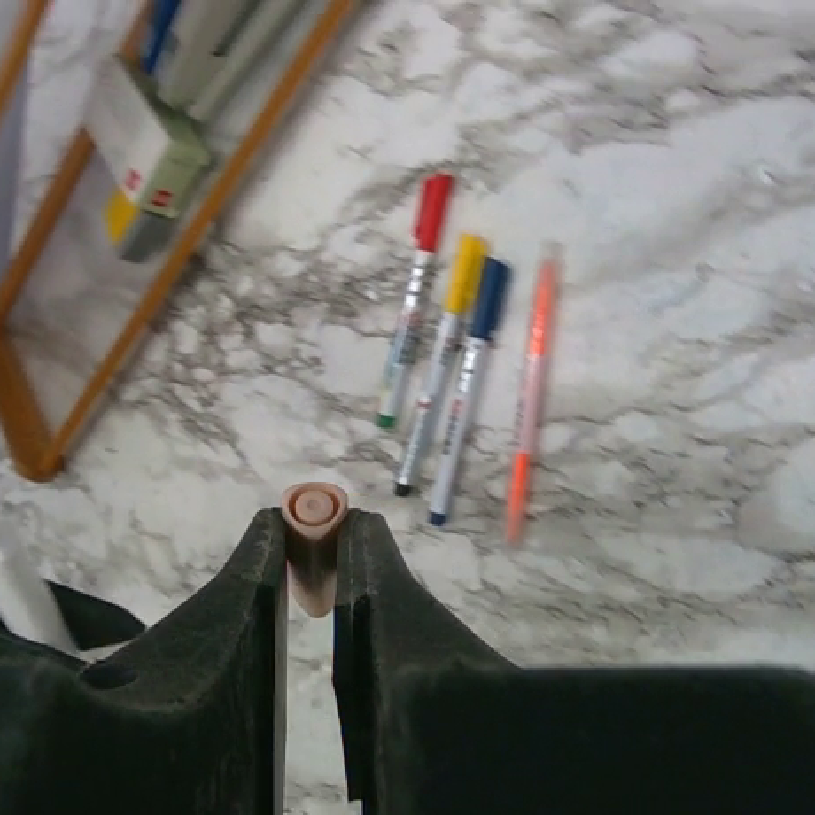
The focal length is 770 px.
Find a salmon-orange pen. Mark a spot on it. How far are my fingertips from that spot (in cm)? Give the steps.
Where the fingertips would meet: at (322, 525), depth ≈ 14.9 cm
Salmon-orange pen: at (528, 380), depth ≈ 38.0 cm
Ahead = object depth - fingertip depth = 38.0 - 14.9 = 23.1 cm
Right of the fingertips ≈ 9.1 cm
Down from the fingertips ≈ -4.3 cm
Total distance = sqrt(ahead^2 + right^2 + down^2) = sqrt(23.1^2 + 9.1^2 + (-4.3)^2) = 25.2 cm
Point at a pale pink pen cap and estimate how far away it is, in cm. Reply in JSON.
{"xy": [316, 530], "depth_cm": 13.2}
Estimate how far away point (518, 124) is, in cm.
39.2
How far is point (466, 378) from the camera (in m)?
0.40
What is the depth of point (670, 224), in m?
0.34
